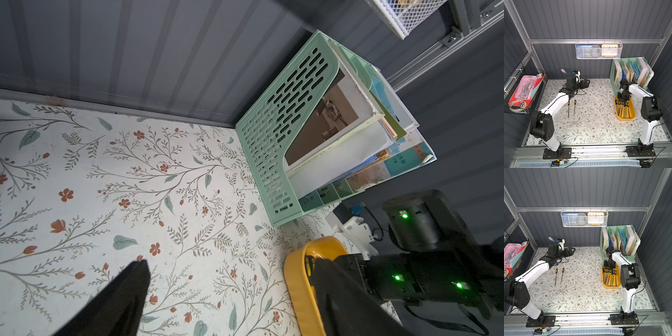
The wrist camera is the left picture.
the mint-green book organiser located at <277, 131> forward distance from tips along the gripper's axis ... 34 cm
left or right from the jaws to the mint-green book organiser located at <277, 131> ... Right
